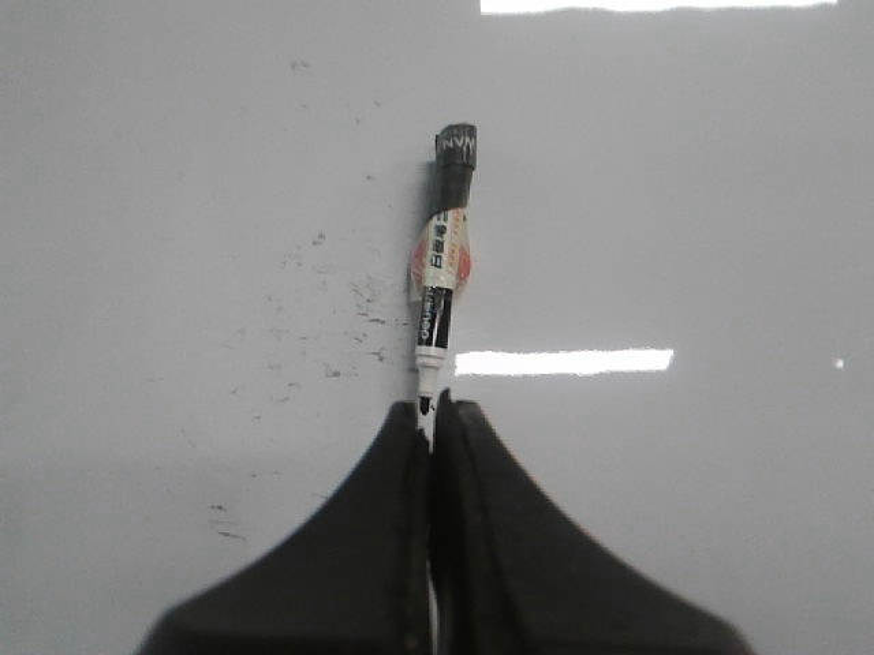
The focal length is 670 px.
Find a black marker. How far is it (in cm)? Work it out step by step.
Location: (444, 253)
Endpoints: (433, 397), (450, 125)
Apparent size = √((450 − 433)² + (397 − 125)²) = 273 px
Actual size ≈ 13.0 cm
Depth = focal length × actual size / apparent size = 670 × 13.0 / 273 = 31.9 cm
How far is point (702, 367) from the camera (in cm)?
33.6
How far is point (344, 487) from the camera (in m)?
0.088
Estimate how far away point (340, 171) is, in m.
0.345
